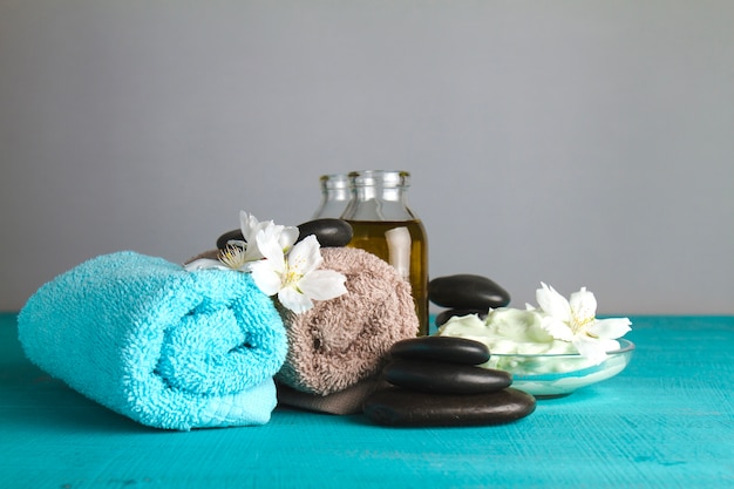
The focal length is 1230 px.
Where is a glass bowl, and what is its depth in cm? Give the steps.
Position in the image: (559, 369)
Endpoints: (483, 366), (629, 362)
Span in the image = √((629 − 483)² + (366 − 362)²) = 146 px
Actual span ≈ 9.8 cm
Depth = focal length × actual span / span in the image = 1230 × 9.8 / 146 = 82.6 cm
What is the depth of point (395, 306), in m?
0.83
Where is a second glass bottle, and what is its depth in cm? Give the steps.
Position in the image: (391, 229)
Endpoints: (364, 170), (427, 333)
Span in the image = √((427 − 364)² + (333 − 170)²) = 175 px
Actual span ≈ 13.2 cm
Depth = focal length × actual span / span in the image = 1230 × 13.2 / 175 = 92.8 cm
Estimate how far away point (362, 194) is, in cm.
93.7
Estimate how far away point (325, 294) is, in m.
0.78
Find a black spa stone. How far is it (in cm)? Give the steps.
Position in the image: (447, 408)
Endpoints: (362, 408), (535, 406)
Span in the image = √((535 − 362)² + (408 − 406)²) = 173 px
Actual span ≈ 10.9 cm
Depth = focal length × actual span / span in the image = 1230 × 10.9 / 173 = 77.5 cm
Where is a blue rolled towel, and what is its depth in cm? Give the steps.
Position in the image: (158, 340)
Endpoints: (20, 312), (280, 366)
Span in the image = √((280 − 20)² + (366 − 312)²) = 266 px
Actual span ≈ 16.4 cm
Depth = focal length × actual span / span in the image = 1230 × 16.4 / 266 = 75.8 cm
